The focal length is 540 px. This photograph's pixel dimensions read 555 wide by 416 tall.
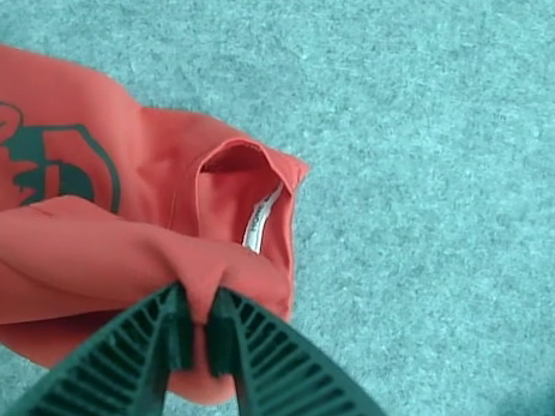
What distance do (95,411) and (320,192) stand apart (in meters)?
0.229

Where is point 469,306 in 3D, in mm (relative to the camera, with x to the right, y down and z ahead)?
(103, 53, 300)

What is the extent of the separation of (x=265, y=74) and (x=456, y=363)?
19.0 centimetres

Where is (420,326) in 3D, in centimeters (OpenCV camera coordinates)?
(7.5, 6.3, 29.4)

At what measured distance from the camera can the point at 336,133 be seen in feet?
1.032

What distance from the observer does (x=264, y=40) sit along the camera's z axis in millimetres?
323

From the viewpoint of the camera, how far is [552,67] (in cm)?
34.5

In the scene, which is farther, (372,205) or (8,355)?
(372,205)

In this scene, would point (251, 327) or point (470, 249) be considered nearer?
point (251, 327)

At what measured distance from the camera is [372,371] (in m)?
0.285

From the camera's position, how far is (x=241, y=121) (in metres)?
0.308

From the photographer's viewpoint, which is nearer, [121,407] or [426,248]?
[121,407]

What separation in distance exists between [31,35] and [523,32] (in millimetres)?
299

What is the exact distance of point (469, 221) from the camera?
31.2cm

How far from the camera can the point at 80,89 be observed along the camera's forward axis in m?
0.242

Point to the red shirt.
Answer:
[58,236]

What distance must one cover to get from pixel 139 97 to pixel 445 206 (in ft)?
0.601

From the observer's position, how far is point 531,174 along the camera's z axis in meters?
0.325
